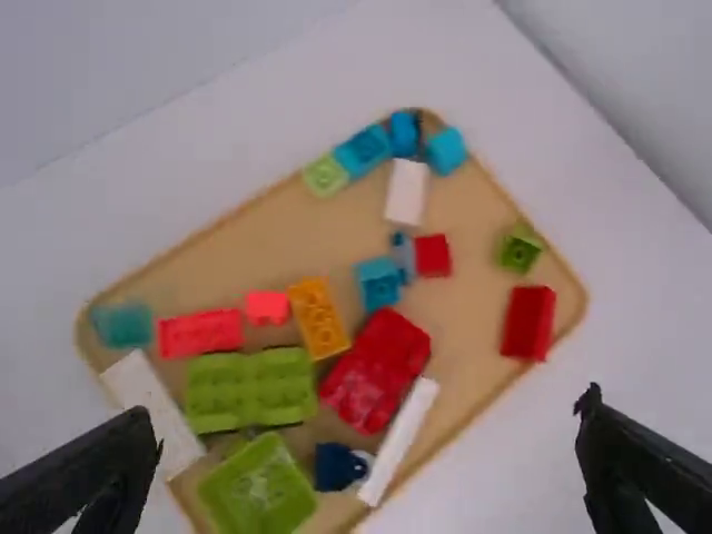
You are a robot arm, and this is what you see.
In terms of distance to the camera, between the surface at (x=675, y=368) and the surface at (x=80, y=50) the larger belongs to the surface at (x=675, y=368).
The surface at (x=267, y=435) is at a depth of 0.301 m.
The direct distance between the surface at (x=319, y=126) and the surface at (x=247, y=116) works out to 0.072 m.
